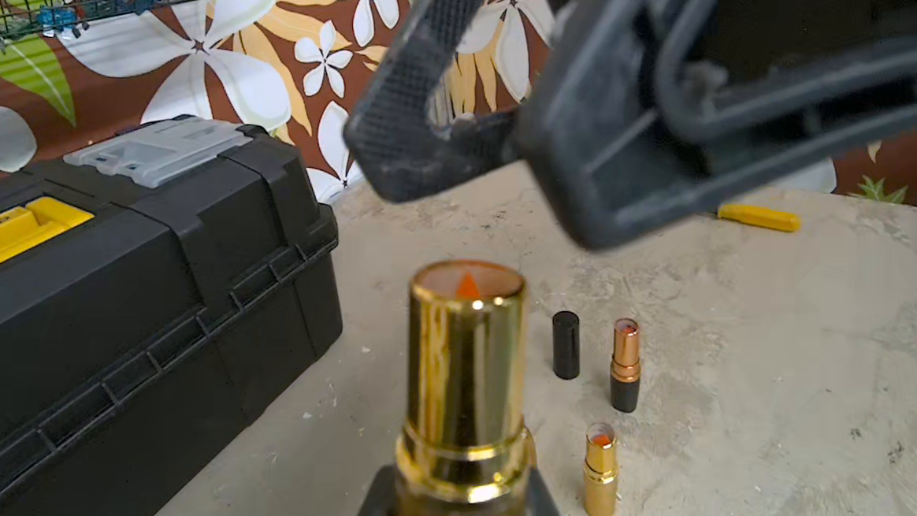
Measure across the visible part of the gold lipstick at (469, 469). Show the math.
Actual size ≈ 1.9 cm
Edges: (397, 468), (528, 470)
Size in the image = √((528 − 397)² + (470 − 468)²) = 131 px
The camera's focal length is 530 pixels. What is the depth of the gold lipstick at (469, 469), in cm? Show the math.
Distance = focal length × actual size / size in the image = 530 × 1.9 / 131 = 7.7 cm
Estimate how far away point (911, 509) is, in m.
0.298
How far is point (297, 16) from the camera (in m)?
0.675
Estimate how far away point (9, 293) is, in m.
0.266
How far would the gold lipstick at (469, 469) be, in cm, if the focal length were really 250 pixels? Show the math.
Distance = focal length × actual size / size in the image = 250 × 1.9 / 131 = 3.6 cm
